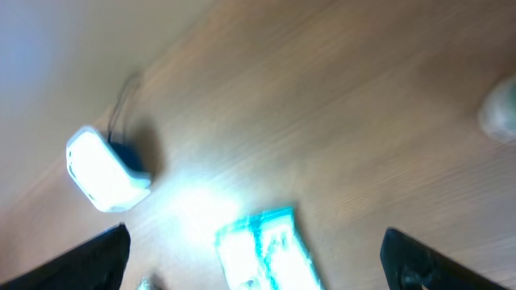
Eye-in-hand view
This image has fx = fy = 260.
[request] Does the end effector have to travel left to line up with the scanner?
[reply] yes
[request] Shift needed to aim at the green packet, excluding any forward motion (cm)? Just the number. Positive means right and up.
[reply] (0.9, -23.6)
[request] Depth reading at the scanner (cm)? Just the number.
[reply] 42.8
